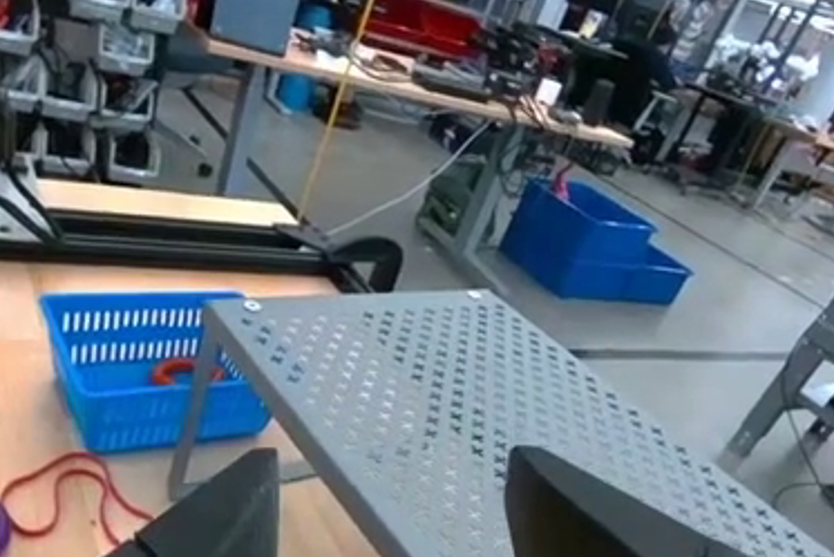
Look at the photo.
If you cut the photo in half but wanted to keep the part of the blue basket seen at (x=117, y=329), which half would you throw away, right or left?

right

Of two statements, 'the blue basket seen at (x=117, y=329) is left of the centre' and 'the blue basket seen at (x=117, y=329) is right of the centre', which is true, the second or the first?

the first

